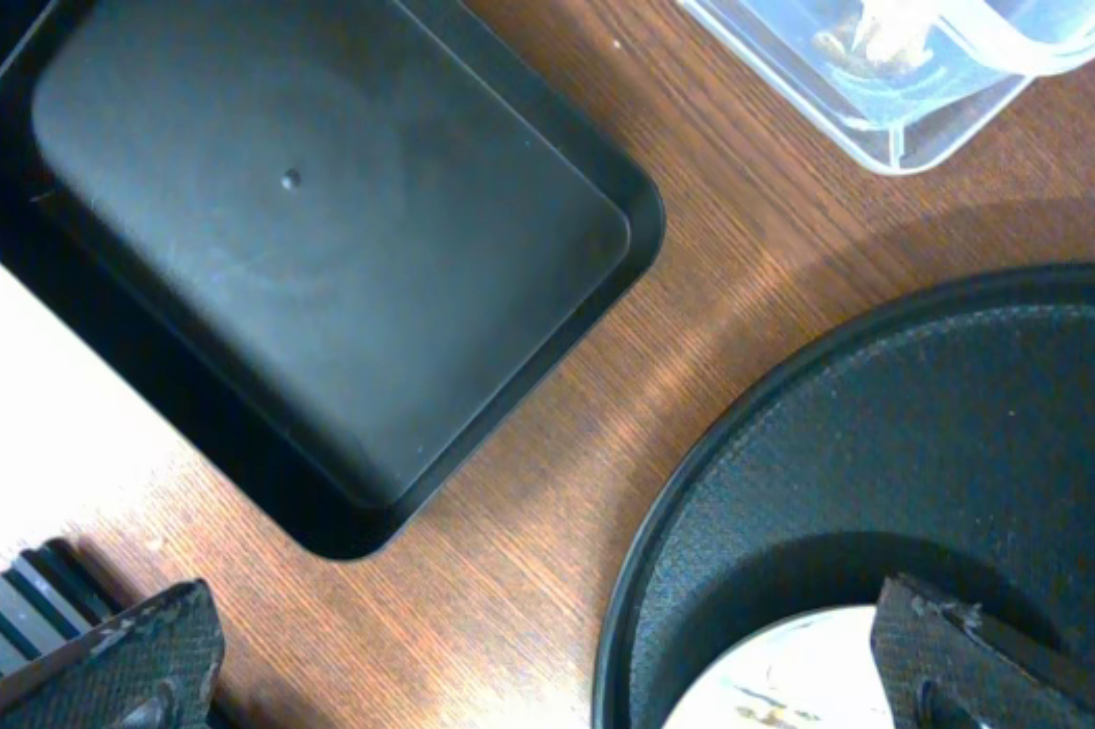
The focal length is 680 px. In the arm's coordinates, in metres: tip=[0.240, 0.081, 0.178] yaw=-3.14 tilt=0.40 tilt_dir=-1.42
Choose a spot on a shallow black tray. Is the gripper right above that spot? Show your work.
Shallow black tray: pixel (335, 185)
Spot straight below the gripper: (578, 426)
Error right in the image ≈ -0.102 m
Error up in the image ≈ 0.099 m
Image right, in the arm's axes = (cos(yaw), sin(yaw)) = (cos(-3.14), sin(-3.14)) = (-1.000, -0.002)
Image up, in the arm's axes = (-sin(yaw), cos(yaw)) = (0.002, -1.000)
Move = error right × image right + error up × image up = -0.102 × (-1.000, -0.002) + 0.099 × (0.002, -1.000) = (0.102, -0.099) m
New position = tip + move = (0.240, 0.081) + (0.102, -0.099) = (0.342, -0.018) m
Length of the move = √(0.102² + (-0.099)²) = 0.142 m
Lined up (within 0.02 m)? 0.142 ≥ 0.02, so no
